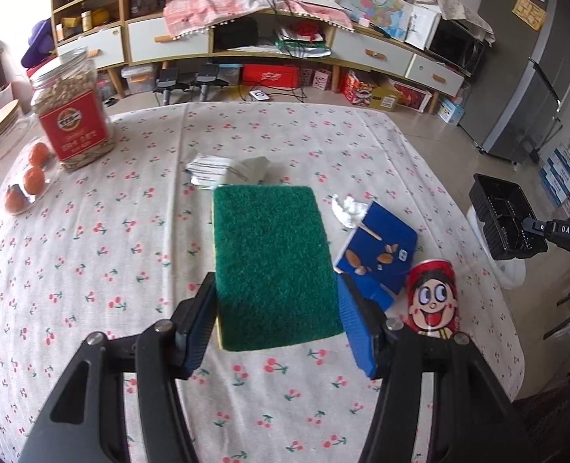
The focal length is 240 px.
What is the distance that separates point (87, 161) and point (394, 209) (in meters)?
0.41

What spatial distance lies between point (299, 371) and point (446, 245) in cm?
23.9

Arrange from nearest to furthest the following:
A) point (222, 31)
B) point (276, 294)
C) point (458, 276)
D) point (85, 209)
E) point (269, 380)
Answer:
point (276, 294) < point (269, 380) < point (85, 209) < point (458, 276) < point (222, 31)

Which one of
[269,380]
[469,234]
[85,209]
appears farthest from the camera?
[469,234]

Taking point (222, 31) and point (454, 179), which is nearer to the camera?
point (222, 31)

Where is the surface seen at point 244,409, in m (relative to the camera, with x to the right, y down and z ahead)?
(-0.029, 0.137, 0.148)

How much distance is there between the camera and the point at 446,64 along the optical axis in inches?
37.14

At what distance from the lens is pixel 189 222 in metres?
0.23

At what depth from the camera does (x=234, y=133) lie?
31.1 centimetres

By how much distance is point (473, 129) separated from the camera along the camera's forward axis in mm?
1210

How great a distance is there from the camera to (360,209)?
270mm

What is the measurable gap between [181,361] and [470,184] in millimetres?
1333

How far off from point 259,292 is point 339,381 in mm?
133

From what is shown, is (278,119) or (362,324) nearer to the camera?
(362,324)

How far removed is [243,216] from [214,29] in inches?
42.74

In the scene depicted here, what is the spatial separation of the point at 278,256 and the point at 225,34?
113.5 cm

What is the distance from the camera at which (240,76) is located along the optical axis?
38.88 inches

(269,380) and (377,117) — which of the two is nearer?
(269,380)

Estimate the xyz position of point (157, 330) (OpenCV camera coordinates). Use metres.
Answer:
(-0.042, 0.034, 0.068)

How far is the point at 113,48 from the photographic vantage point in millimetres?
617

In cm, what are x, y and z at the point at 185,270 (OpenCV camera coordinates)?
(-8.7, 3.5, 20.0)

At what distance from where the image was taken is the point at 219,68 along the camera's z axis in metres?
0.91

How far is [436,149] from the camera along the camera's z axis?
1.05 meters
